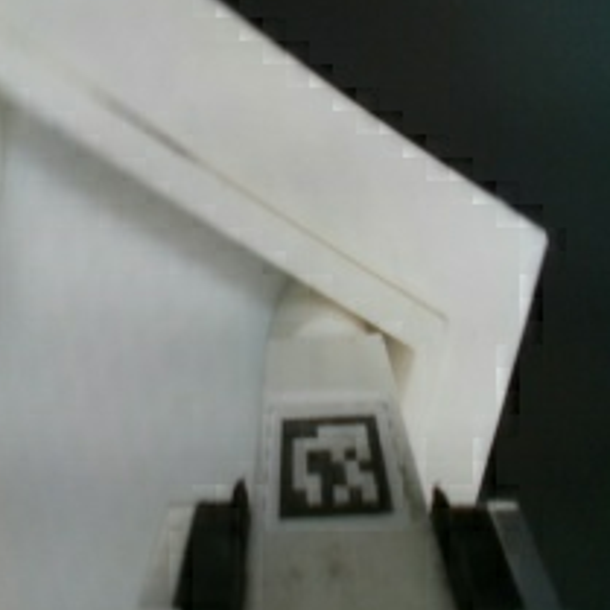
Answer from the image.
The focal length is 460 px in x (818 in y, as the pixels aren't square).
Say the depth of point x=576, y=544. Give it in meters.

Roughly 0.171 meters.

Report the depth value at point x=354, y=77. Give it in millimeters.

Roughly 140 millimeters.

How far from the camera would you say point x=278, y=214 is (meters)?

Roughly 0.119 meters.

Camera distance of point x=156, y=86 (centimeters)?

Roughly 11.2 centimeters.

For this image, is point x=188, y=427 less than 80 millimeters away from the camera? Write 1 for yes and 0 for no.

0

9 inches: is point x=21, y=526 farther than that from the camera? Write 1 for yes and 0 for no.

0

